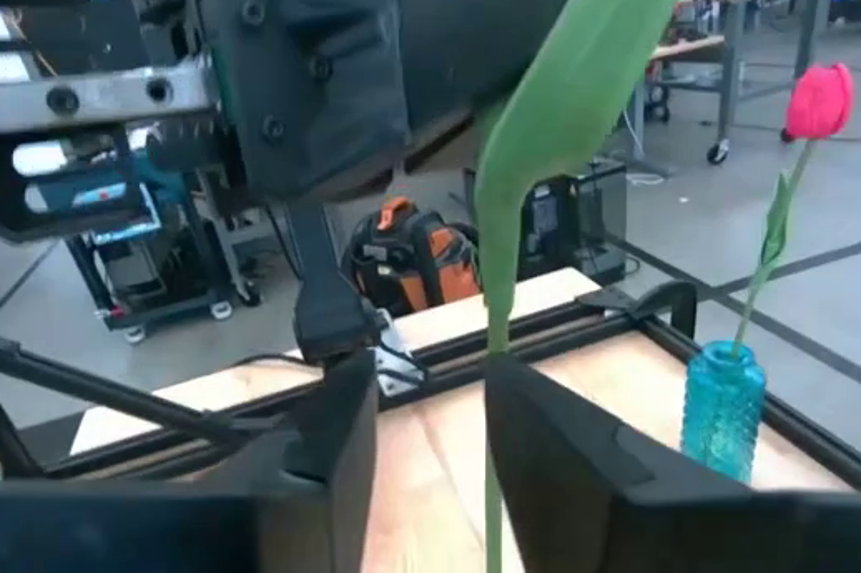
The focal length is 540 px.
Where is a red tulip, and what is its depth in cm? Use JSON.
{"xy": [823, 92], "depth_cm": 34.0}
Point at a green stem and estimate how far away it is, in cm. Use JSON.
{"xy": [765, 268], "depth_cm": 38.4}
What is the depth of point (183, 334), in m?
2.61
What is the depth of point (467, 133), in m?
0.12
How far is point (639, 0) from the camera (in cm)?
7.8
